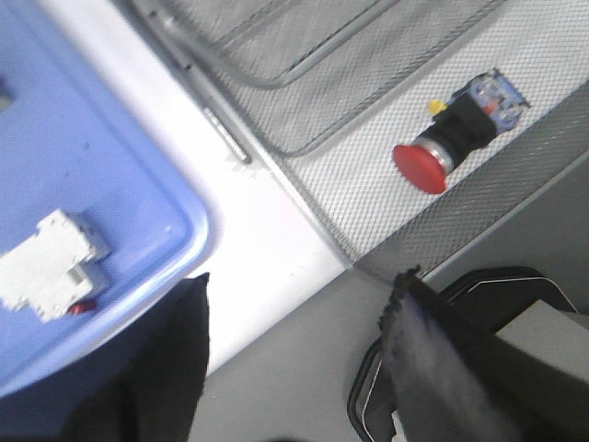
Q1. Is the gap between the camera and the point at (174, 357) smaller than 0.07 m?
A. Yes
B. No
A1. B. No

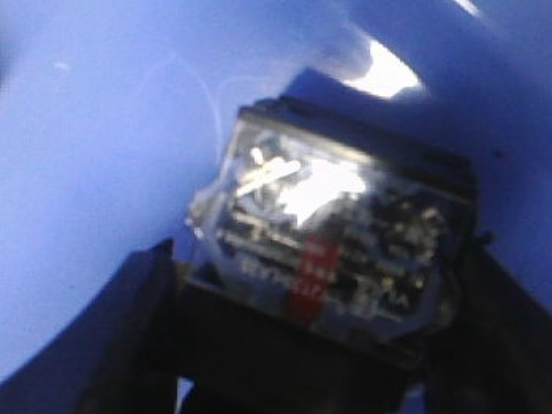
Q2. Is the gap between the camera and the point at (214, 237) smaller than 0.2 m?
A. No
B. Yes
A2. B. Yes

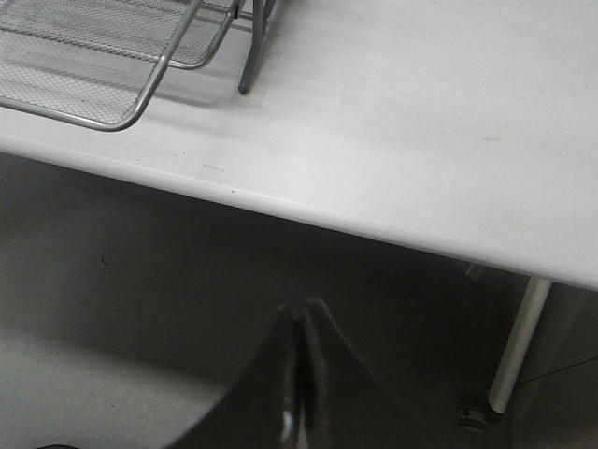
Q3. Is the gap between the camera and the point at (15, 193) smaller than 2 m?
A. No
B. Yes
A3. B. Yes

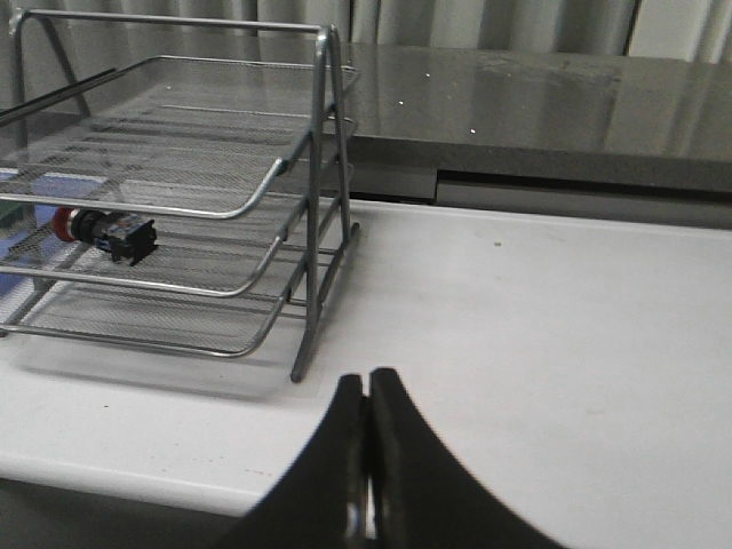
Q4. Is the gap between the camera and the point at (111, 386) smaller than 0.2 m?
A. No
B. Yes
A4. A. No

